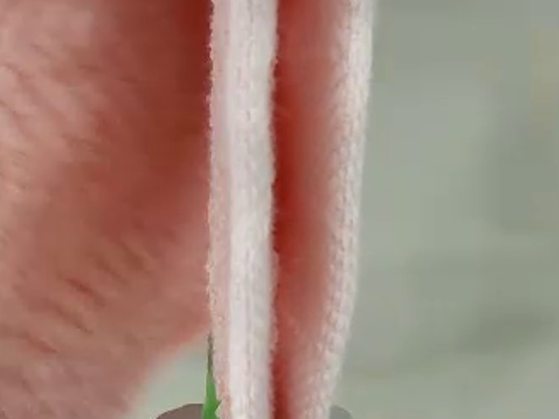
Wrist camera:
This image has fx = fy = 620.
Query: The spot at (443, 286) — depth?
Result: 47.9 cm
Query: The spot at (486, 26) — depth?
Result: 42.3 cm
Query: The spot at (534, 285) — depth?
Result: 46.0 cm
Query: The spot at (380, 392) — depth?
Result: 51.6 cm
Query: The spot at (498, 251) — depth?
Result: 46.2 cm
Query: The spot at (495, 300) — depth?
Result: 47.2 cm
